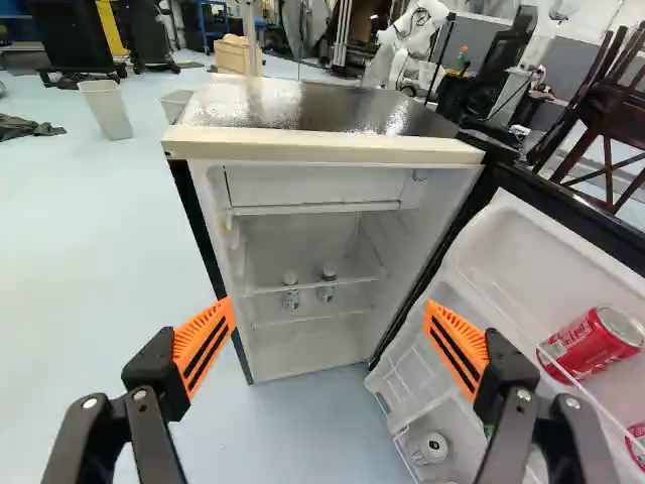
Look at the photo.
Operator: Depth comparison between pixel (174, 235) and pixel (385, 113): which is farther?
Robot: Pixel (174, 235)
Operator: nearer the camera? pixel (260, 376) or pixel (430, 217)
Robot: Pixel (430, 217)
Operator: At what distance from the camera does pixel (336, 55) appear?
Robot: 16 ft
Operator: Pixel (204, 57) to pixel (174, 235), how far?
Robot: 19 ft
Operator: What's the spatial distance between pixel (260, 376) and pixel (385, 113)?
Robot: 3 ft
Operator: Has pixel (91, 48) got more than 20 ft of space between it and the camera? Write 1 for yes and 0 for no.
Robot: 0
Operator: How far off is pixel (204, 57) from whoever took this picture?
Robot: 17 ft
